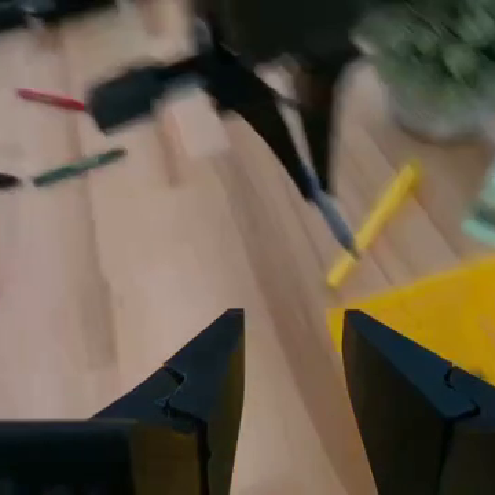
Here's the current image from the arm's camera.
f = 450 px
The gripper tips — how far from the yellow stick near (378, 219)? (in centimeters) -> about 25.1cm
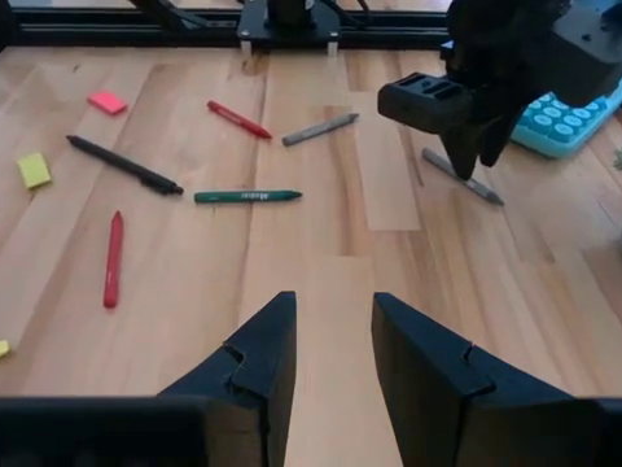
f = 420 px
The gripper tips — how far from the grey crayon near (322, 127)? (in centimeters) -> about 33.0cm
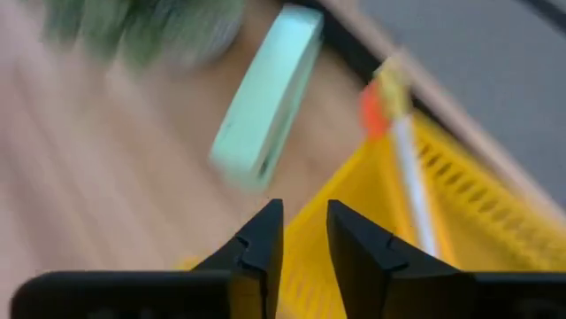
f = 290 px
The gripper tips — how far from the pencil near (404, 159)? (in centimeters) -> about 5.9cm
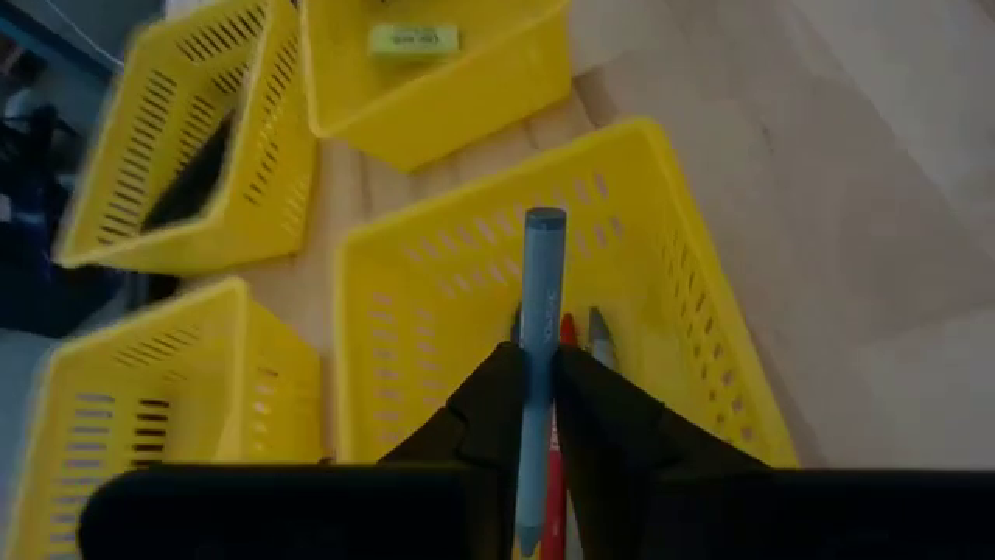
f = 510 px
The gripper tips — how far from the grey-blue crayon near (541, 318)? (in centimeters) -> about 1.4cm
